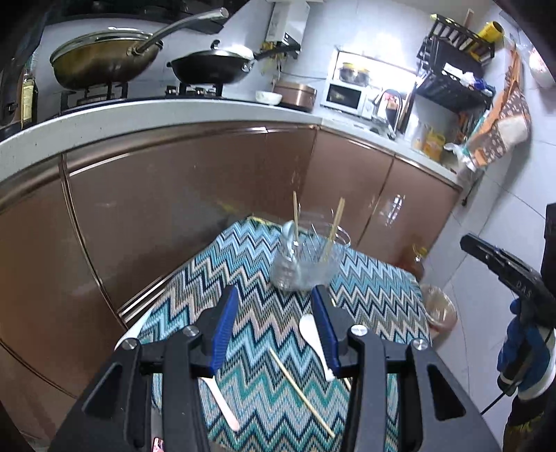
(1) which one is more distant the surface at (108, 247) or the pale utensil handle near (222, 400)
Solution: The surface at (108, 247)
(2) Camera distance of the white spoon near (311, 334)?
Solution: About 14.2 in
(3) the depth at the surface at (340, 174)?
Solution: About 45.4 in
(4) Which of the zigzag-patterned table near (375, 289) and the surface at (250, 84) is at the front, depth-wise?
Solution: The zigzag-patterned table near (375, 289)
